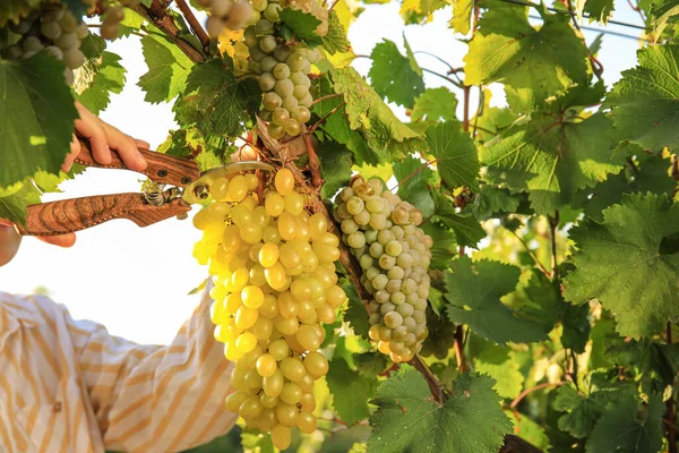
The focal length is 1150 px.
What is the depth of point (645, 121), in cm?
95.3
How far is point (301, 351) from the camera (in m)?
0.897
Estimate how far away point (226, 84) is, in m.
0.835
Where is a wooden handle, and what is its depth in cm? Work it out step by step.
Location: (95, 212)
Opposite edges: (18, 228), (188, 205)
Span in pixels = √((188 − 18)² + (228 − 205)²) = 172 px
Real span ≈ 13.6 cm
Depth = focal length × real span ÷ span in pixels = 1150 × 13.6 ÷ 172 = 90.9 cm
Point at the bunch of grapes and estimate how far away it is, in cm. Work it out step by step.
Location: (271, 298)
Opposite edges: (255, 176), (284, 447)
Span in pixels = √((284 − 255)² + (447 − 176)²) = 273 px
Real span ≈ 20.8 cm
Depth = focal length × real span ÷ span in pixels = 1150 × 20.8 ÷ 273 = 87.6 cm
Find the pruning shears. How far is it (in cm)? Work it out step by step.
Location: (134, 203)
Opposite edges: (18, 228), (269, 164)
Span in pixels = √((269 − 18)² + (228 − 164)²) = 259 px
Real span ≈ 20.4 cm
Depth = focal length × real span ÷ span in pixels = 1150 × 20.4 ÷ 259 = 90.6 cm
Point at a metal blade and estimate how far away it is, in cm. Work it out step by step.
Location: (215, 174)
Opposite edges: (181, 196), (265, 162)
Span in pixels = √((265 − 181)² + (196 − 162)²) = 91 px
Real span ≈ 6.9 cm
Depth = focal length × real span ÷ span in pixels = 1150 × 6.9 ÷ 91 = 87.2 cm
